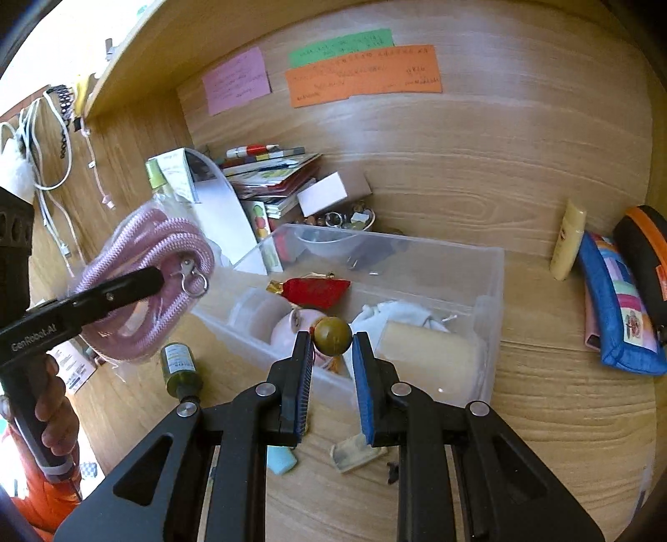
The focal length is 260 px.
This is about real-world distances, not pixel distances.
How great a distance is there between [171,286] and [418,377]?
167 mm

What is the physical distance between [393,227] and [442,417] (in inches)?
13.00

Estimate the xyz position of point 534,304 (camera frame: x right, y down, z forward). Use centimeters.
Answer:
(23.3, 3.1, 22.4)

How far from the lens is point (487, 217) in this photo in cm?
29.0

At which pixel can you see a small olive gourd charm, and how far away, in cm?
(332, 335), 11.1 cm

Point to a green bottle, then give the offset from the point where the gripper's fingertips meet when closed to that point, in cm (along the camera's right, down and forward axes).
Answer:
(179, 367), offset (-14.7, 5.2, 8.1)

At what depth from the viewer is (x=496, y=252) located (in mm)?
193

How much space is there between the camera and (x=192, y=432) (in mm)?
55

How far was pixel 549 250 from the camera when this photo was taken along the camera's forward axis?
0.261m

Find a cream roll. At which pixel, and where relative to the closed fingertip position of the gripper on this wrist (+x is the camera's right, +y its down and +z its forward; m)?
[429,355], offset (0.056, 0.008, 0.005)

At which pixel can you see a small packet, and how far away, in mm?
(354, 452), 157 mm

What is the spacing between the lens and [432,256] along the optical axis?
23.6 centimetres

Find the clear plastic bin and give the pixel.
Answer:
(492, 267)

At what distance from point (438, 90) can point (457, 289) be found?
22.9cm

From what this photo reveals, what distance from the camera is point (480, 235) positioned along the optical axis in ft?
1.015

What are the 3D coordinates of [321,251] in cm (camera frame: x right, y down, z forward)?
(-1.0, -3.3, 32.5)

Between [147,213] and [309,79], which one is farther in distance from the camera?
[309,79]

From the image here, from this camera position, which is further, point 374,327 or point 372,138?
point 372,138

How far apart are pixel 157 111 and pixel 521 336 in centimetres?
66.0

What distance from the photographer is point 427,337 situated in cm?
14.4

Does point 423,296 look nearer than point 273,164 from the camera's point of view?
Yes

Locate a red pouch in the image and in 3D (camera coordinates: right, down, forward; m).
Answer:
(313, 289), at (-0.017, 0.013, 0.278)

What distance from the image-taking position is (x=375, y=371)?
3.47 inches
